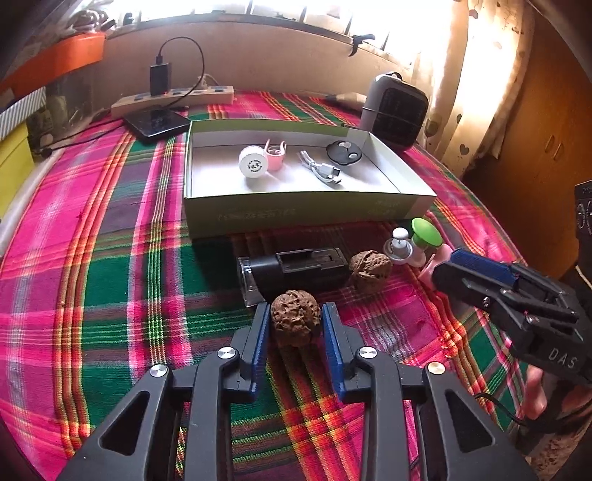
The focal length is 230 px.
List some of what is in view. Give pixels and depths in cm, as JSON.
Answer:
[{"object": "brown walnut", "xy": [295, 323], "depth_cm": 10.7}, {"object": "grey heater", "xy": [398, 111], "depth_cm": 30.2}, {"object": "power strip", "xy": [139, 102], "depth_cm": 27.8}, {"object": "open green box", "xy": [307, 213], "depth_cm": 16.5}]

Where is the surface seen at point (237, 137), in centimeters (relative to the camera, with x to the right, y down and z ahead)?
(-6.7, -13.2, 23.4)

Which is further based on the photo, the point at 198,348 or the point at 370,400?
the point at 198,348

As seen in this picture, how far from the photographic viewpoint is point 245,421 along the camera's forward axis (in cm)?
8.8

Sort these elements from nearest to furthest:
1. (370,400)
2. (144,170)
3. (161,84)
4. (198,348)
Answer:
(370,400)
(198,348)
(144,170)
(161,84)

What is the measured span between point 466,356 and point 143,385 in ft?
0.69

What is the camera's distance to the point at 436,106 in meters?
0.41

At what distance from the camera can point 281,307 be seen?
112 mm

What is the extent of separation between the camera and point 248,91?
44.6 cm

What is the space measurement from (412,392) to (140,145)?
33.5 cm

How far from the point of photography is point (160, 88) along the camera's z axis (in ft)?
0.96

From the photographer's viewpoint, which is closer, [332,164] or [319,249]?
[319,249]

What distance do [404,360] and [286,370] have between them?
3.09 inches

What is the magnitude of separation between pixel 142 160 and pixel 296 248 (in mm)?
201

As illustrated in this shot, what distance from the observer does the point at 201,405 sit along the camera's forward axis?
51 millimetres

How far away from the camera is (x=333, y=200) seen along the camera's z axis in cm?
16.2

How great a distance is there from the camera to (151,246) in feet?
0.45

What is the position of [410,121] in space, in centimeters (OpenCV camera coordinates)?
(20.0, -22.7, 31.4)
